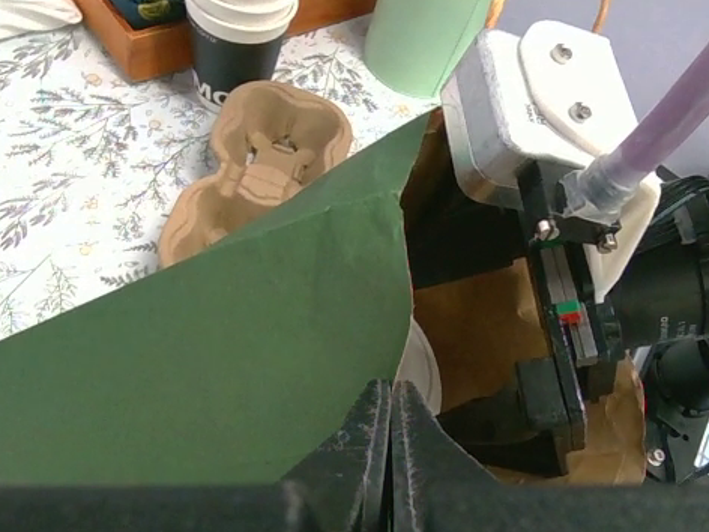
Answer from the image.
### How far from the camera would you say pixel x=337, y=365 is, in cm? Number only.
15.6

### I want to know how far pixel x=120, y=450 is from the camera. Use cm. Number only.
18.3

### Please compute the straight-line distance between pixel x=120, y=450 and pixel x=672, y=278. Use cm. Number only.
18.0

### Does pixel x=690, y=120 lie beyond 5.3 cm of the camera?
Yes.

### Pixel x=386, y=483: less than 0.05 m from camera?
No.

